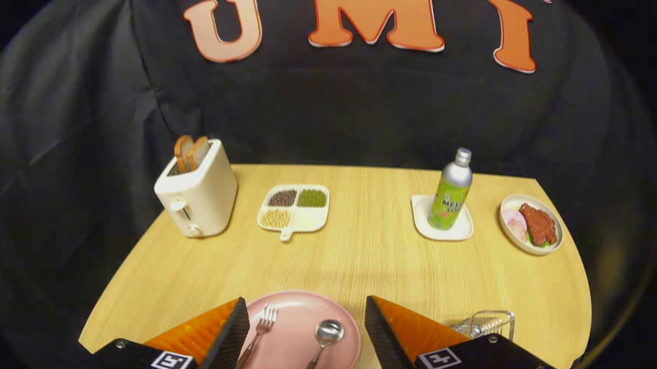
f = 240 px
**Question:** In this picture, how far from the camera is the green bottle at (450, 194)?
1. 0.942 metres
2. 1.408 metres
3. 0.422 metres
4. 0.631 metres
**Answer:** 3. 0.422 metres

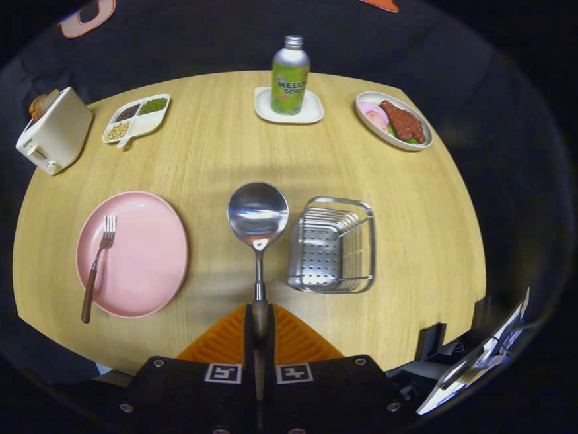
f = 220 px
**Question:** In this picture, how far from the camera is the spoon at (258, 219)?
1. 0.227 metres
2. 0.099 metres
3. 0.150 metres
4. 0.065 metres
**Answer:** 3. 0.150 metres

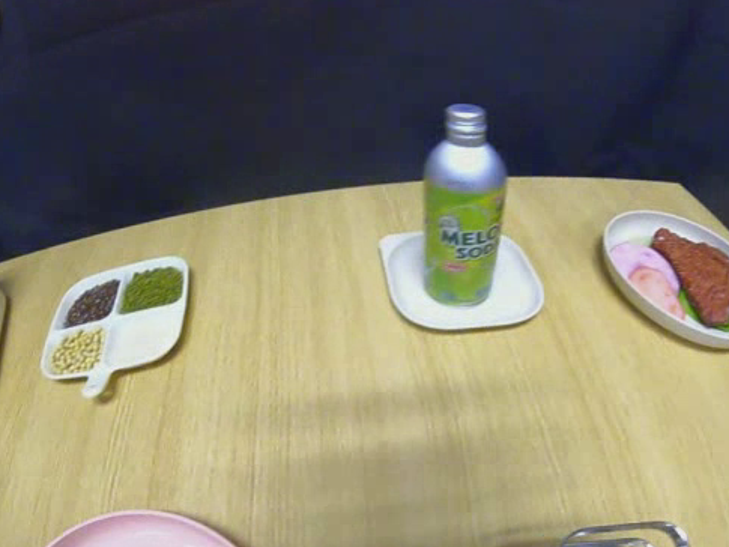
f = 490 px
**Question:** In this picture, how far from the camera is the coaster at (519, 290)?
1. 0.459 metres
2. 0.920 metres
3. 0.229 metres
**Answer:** 1. 0.459 metres

